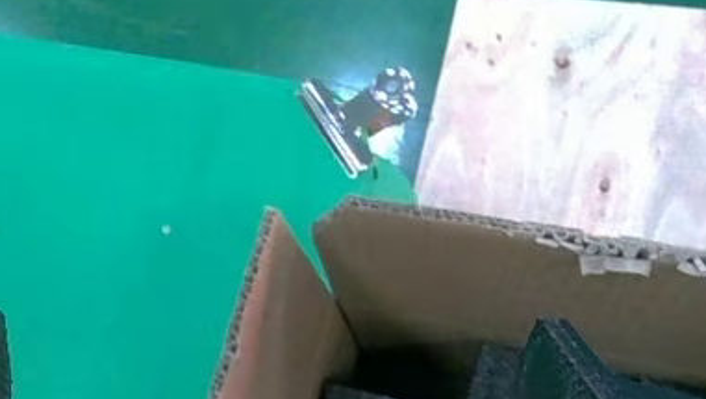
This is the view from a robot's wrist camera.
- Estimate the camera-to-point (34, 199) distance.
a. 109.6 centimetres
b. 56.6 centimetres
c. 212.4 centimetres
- b
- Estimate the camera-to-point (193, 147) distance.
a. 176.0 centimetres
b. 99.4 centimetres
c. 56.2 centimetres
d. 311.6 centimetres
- c
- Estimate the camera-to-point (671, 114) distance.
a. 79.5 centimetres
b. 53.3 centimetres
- b
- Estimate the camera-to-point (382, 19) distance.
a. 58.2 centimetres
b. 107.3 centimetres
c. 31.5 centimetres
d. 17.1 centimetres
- a
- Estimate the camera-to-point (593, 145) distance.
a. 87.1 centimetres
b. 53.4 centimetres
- b
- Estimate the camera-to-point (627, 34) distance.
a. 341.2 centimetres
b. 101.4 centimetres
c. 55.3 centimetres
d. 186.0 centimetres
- c
